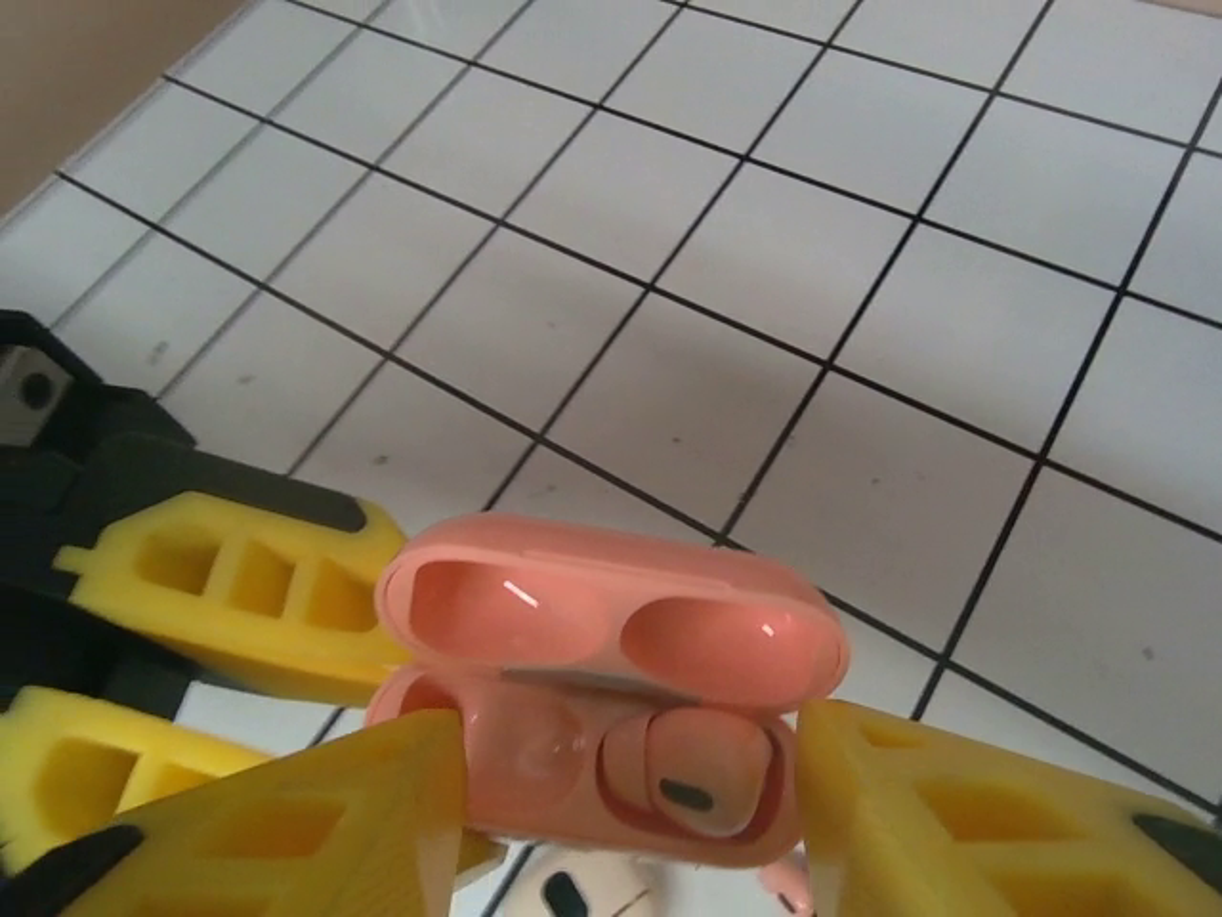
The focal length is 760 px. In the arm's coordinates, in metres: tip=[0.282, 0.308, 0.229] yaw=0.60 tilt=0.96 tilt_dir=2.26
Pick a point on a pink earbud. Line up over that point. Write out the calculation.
Pink earbud: pixel (690, 763)
Where the gripper would land: (633, 751)
Offset right in the picture ~ 0.007 m
Offset up in the picture ~ -0.002 m
Picture right, in the arm's axes = (cos(yaw), sin(yaw)) = (cos(0.60), sin(0.60)) = (0.825, 0.565)
Picture up, in the arm's axes = (-sin(yaw), cos(yaw)) = (-0.565, 0.825)
Move = offset right * picture right + offset up * picture up = 0.007 * (0.825, 0.565) + (-0.002) * (-0.565, 0.825) = (0.007, 0.002) m
Target = tip + move = (0.282, 0.308) + (0.007, 0.002) = (0.289, 0.310) m
Length of the move = sqrt(0.007**2 + 0.002**2) = 0.007 m
Lined up before the move (within 0.02 m)? 0.007 < 0.02, so yes
